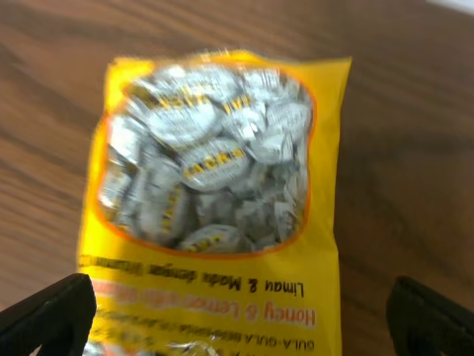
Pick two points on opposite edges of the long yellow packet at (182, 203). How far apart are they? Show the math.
Physical size: about 9.5 cm
Opposite edges: (84, 200), (332, 208)
Apparent size = sqrt((332 - 84)^2 + (208 - 200)^2) = 248 px
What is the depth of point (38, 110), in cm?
15.5
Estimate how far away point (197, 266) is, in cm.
10.9
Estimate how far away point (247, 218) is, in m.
0.11
